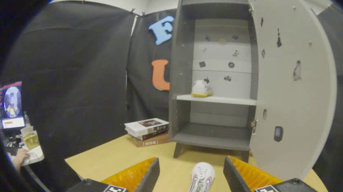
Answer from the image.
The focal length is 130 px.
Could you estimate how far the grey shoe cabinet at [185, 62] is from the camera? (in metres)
0.67
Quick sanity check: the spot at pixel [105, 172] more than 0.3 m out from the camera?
yes
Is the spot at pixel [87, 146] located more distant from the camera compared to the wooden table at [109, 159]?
yes
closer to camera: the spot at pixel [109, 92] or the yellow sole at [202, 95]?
yellow sole at [202, 95]
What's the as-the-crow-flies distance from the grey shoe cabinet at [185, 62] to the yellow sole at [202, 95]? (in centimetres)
25
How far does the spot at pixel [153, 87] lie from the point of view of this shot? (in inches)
44
